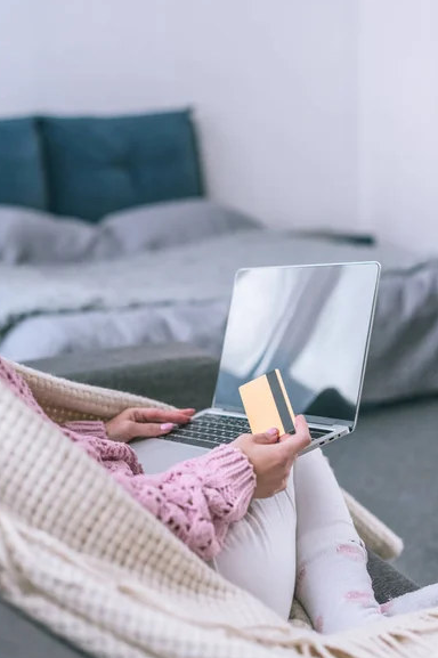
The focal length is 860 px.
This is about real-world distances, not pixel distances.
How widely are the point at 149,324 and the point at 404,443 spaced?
605mm

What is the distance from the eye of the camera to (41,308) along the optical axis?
74.8 inches

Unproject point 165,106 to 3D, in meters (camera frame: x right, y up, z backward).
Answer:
(-0.21, 0.90, -3.47)

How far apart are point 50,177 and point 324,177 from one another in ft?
4.14

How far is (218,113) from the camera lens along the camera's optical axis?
11.7 feet

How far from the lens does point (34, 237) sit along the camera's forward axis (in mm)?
2770

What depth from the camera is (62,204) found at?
3.18m

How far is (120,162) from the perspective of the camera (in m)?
3.28

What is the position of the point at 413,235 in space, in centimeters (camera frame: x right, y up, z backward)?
(80, 39, -355)

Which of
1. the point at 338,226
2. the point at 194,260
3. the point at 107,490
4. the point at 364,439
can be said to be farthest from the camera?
the point at 338,226

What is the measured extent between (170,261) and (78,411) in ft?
4.92

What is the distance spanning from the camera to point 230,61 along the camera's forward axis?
353cm

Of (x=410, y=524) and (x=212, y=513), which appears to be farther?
(x=410, y=524)

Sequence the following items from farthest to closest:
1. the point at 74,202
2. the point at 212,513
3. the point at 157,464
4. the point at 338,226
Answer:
1. the point at 338,226
2. the point at 74,202
3. the point at 157,464
4. the point at 212,513

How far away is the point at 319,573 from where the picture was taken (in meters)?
0.89

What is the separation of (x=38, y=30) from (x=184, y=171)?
0.75 m

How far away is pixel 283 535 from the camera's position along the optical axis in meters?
0.86

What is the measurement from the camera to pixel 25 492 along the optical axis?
25.0 inches

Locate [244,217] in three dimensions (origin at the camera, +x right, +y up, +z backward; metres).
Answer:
(0.09, 0.41, -3.17)

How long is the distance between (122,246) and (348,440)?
1.36 meters

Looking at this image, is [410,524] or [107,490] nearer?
[107,490]

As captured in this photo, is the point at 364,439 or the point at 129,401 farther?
the point at 364,439

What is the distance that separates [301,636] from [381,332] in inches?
55.1
